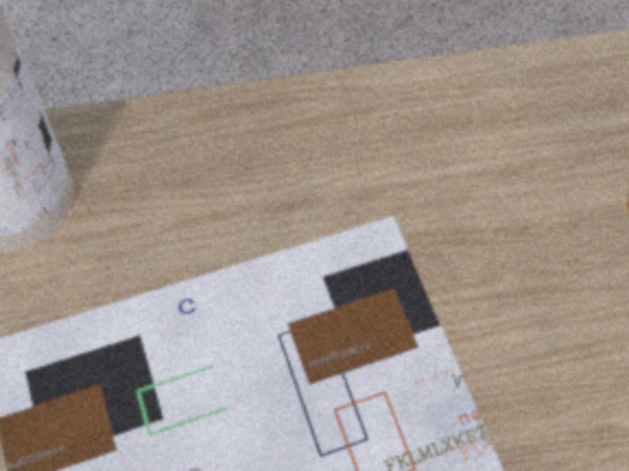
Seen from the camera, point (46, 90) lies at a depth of 163 centimetres.
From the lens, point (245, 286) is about 58 centimetres away.
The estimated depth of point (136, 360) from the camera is 56 centimetres.
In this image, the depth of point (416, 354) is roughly 56 centimetres.
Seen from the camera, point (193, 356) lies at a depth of 56 centimetres.
